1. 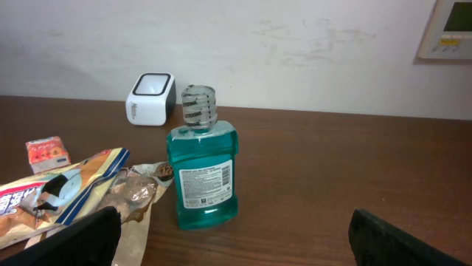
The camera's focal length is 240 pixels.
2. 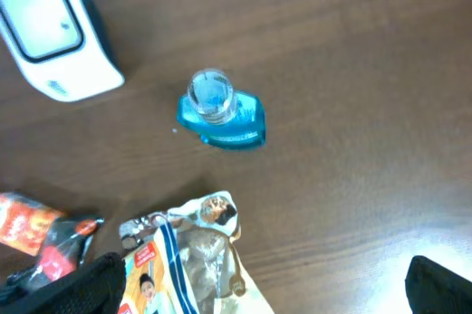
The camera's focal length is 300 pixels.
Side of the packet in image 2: left.
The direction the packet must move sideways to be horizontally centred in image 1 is right.
